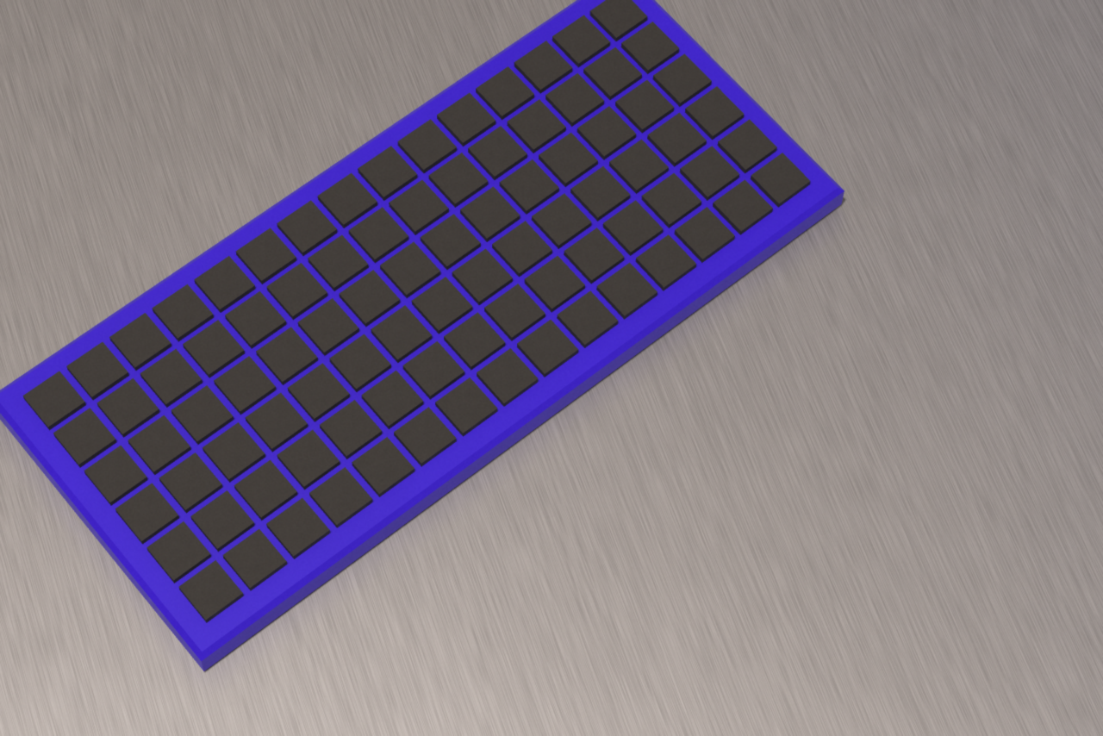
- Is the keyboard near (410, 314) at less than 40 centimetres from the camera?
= No.
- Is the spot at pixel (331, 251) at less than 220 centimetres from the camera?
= Yes.
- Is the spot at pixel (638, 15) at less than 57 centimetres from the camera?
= No.
